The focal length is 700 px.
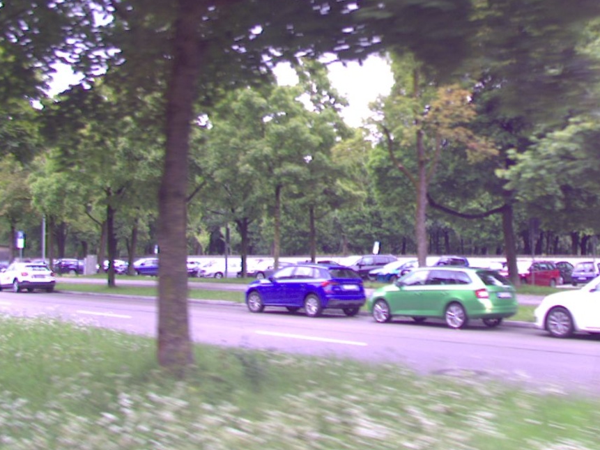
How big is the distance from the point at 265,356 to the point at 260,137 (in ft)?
52.6

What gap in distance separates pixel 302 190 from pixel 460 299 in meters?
10.6

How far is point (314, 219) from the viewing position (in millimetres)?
36975

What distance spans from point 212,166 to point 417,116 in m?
10.7

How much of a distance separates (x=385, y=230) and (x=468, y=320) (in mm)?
47707

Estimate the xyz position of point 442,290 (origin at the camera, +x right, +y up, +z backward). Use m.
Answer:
(3.42, -1.54, -16.31)

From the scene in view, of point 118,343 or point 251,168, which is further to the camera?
point 251,168

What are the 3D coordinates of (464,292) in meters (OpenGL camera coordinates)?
(3.83, -1.54, -15.79)

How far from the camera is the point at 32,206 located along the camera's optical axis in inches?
1684

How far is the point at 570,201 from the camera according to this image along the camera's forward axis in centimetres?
2496

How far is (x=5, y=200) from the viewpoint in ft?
140

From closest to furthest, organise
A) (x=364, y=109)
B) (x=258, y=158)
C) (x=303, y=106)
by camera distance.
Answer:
(x=364, y=109)
(x=258, y=158)
(x=303, y=106)

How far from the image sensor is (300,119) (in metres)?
26.8

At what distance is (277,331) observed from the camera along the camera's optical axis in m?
16.3

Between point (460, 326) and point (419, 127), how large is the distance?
750cm

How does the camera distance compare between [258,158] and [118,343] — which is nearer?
[118,343]

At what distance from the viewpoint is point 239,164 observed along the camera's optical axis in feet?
96.4

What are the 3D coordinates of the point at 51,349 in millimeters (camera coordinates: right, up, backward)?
(-3347, -1668, -10167)

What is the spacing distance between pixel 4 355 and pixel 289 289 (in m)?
11.6

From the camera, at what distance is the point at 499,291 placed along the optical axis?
1563cm

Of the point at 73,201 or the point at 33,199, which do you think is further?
the point at 33,199

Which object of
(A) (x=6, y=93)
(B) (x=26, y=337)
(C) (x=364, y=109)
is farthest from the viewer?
(C) (x=364, y=109)

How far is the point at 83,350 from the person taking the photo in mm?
10257
